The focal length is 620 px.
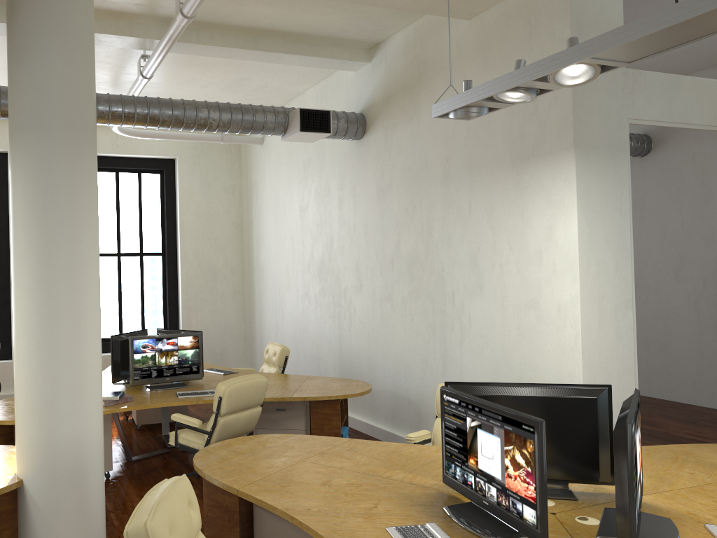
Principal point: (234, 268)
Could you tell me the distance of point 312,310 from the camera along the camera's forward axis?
28.2ft

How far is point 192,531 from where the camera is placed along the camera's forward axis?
8.49 ft

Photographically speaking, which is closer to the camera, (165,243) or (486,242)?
(486,242)

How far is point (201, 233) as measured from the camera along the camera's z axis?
1081cm

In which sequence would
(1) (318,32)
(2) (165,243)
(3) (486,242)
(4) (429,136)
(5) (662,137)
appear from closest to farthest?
(3) (486,242) < (4) (429,136) < (1) (318,32) < (5) (662,137) < (2) (165,243)

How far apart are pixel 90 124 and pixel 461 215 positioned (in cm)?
359

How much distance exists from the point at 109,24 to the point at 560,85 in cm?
432

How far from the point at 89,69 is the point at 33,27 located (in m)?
0.38

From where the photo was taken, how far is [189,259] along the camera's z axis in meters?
10.7

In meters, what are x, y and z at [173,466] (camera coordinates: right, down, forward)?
(-0.61, 1.97, 6.20)

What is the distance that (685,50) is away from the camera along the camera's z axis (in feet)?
24.3

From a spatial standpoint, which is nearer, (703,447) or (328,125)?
(703,447)

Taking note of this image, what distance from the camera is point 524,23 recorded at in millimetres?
5002

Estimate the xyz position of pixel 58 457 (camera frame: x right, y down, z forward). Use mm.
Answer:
(-1009, 1082, 3560)

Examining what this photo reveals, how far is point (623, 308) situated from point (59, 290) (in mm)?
4132

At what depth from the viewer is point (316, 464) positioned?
3748 mm

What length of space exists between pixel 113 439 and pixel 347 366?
2975 mm

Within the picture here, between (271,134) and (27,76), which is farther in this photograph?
(271,134)

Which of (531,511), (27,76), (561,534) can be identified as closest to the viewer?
(531,511)

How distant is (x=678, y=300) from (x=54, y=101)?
8778mm

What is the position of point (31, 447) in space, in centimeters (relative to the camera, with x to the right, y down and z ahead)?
(-117, 103, 357)

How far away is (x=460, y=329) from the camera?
5783 millimetres

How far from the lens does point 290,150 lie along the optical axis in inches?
361
